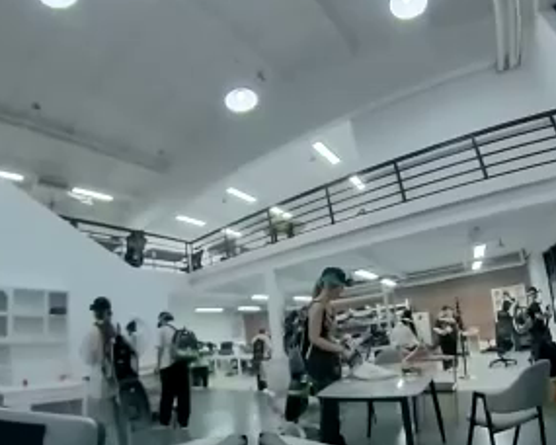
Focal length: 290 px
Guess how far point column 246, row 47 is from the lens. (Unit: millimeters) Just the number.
5319

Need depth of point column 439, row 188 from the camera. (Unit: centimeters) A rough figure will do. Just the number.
464

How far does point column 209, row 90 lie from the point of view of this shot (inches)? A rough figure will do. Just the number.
238

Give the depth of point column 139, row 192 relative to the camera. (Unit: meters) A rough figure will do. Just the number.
8.69

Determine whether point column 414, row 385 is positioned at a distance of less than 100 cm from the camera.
No

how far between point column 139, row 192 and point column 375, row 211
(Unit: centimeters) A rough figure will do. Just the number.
707

